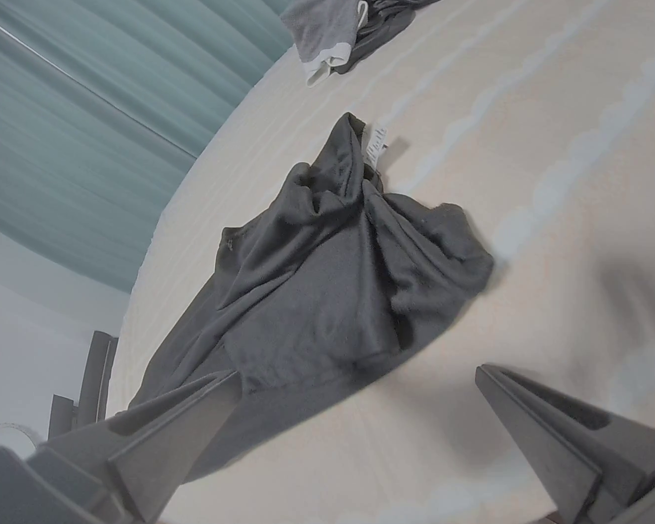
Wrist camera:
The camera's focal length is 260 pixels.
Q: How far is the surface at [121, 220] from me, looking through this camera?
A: 1.709 m
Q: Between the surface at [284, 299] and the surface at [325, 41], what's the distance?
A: 0.404 m
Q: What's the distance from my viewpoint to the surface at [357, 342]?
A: 0.123 m
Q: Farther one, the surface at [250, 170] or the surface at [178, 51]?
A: the surface at [178, 51]
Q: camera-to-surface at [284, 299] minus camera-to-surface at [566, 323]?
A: 0.106 m
